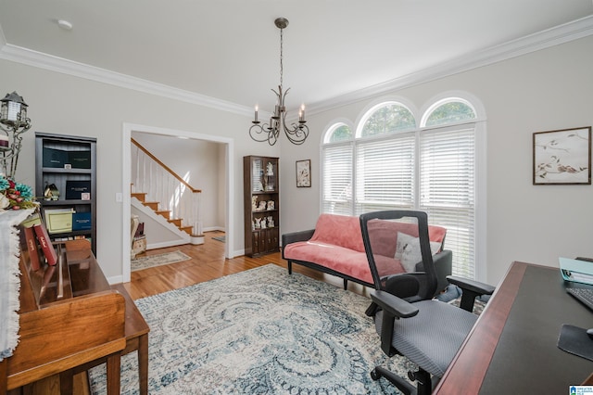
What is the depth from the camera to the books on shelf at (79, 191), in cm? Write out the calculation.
Edge pixels: (65, 190), (91, 190)
Real size parallel to the image plane ~ 29.8 cm
Size in the image = 91 - 65 = 26 px
Focal length ~ 250 px
Depth = focal length * real size / size in the image = 250 * 29.8 / 26 = 286.5 cm
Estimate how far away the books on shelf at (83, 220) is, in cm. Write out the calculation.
Edge pixels: (72, 222), (91, 222)
Real size parallel to the image plane ~ 21.8 cm
Size in the image = 91 - 72 = 19 px
Depth = focal length * real size / size in the image = 250 * 21.8 / 19 = 286.8 cm
